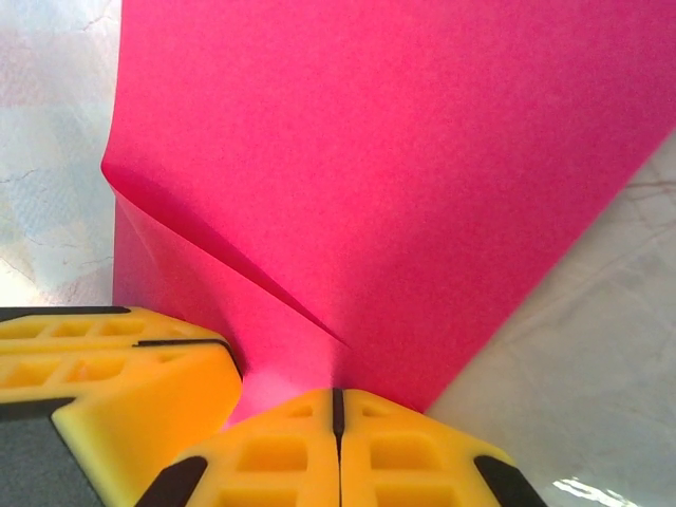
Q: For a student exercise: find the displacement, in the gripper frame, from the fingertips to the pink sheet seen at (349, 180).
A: The move is 0.1 cm right, 5.3 cm up and 0.2 cm forward.
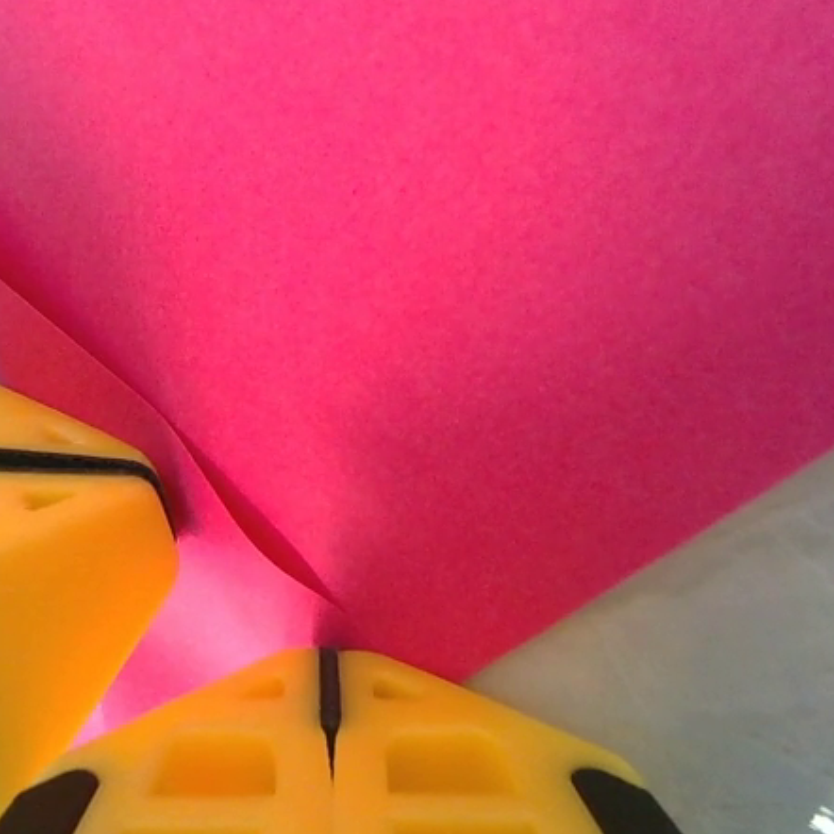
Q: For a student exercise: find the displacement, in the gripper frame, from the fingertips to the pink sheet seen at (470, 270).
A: The move is 1.1 cm right, 5.6 cm up and 0.8 cm back.
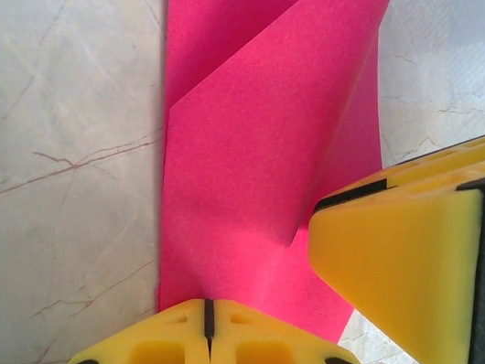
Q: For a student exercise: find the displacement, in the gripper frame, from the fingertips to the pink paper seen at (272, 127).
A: The move is 1.8 cm right, 4.2 cm up and 3.0 cm forward.
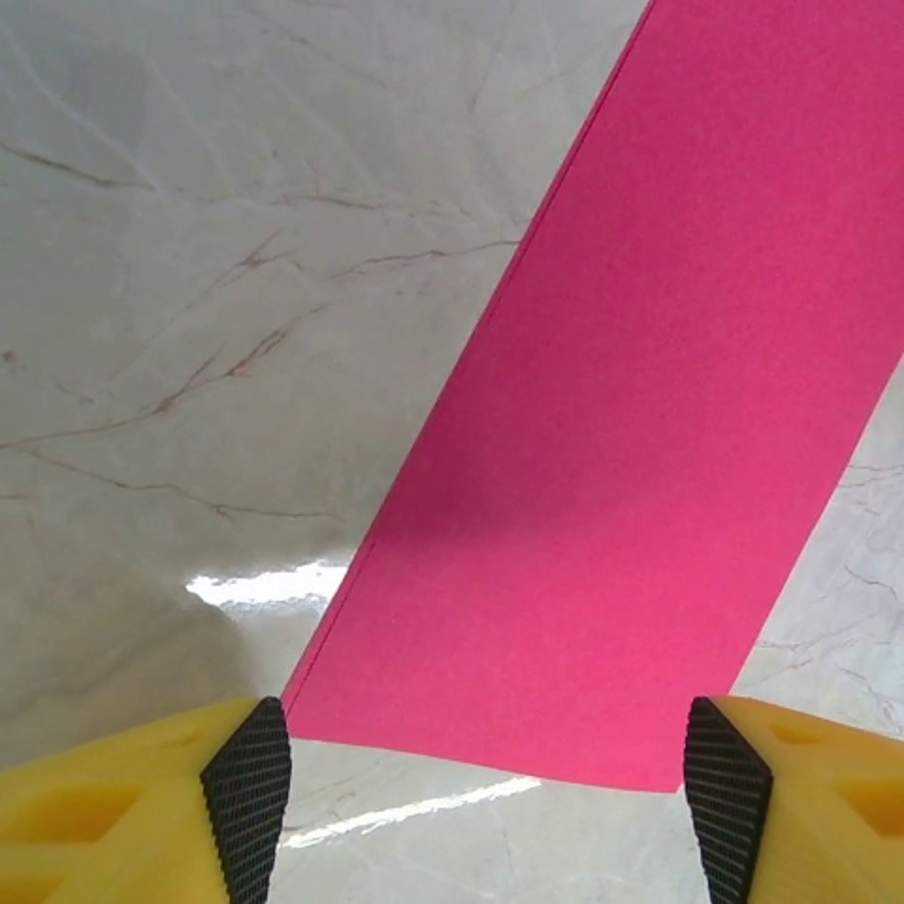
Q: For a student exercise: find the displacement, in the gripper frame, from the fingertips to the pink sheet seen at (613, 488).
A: The move is 2.1 cm right, 1.4 cm up and 3.9 cm forward.
